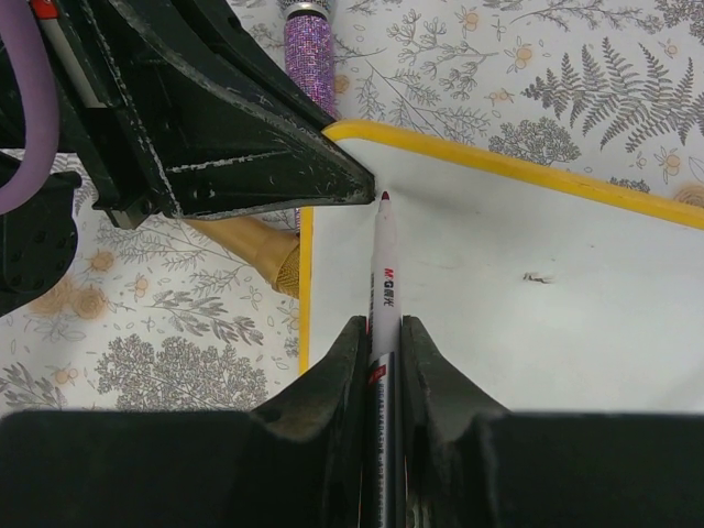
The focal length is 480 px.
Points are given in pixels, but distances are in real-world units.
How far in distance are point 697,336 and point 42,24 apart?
0.263 m

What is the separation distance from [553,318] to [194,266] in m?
0.320

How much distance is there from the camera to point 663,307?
18.2 cm

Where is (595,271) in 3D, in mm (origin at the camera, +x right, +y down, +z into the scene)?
(97, 3, 181)

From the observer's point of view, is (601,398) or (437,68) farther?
(437,68)

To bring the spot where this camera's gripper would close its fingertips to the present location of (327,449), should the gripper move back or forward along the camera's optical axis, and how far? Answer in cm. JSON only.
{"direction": "back", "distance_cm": 9.0}

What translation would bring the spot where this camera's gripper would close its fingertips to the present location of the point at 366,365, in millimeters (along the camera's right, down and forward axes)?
(-7, 6, -27)

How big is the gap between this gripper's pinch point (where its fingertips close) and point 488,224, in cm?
6.7

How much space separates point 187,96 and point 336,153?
2.25 inches

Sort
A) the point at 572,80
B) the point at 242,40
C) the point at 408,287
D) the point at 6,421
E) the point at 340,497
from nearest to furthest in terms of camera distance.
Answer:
the point at 6,421
the point at 340,497
the point at 242,40
the point at 408,287
the point at 572,80

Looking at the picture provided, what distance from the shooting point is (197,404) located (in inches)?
16.12

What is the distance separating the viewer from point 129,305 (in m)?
0.433

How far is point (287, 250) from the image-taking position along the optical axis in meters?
0.370

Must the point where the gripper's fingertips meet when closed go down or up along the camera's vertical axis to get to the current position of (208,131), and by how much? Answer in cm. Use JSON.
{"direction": "up", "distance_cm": 7.0}

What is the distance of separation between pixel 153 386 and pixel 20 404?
12.4cm

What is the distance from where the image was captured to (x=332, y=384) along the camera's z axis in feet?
0.301

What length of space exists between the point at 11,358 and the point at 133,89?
1.265ft

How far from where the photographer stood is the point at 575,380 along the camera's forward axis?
0.741 ft

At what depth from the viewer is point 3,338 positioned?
448 mm

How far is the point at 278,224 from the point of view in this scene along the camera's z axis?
0.420 m

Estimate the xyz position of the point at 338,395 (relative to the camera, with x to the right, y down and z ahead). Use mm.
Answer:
(-2, 24, 86)

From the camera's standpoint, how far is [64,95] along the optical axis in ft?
0.545

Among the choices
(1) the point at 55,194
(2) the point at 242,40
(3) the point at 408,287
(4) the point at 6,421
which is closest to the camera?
(4) the point at 6,421

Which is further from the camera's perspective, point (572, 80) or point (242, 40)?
point (572, 80)

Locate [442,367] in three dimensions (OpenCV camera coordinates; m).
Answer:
(0.019, 0.022, 0.100)

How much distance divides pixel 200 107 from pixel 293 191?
0.046m
